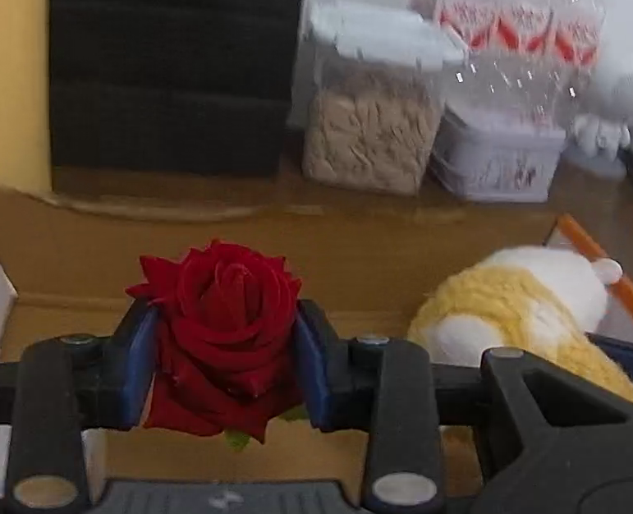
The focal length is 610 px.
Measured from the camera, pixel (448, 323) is 193 mm away.
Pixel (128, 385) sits 101 mm from the camera.
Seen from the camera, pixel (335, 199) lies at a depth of 472 mm.
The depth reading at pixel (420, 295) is 349 mm.
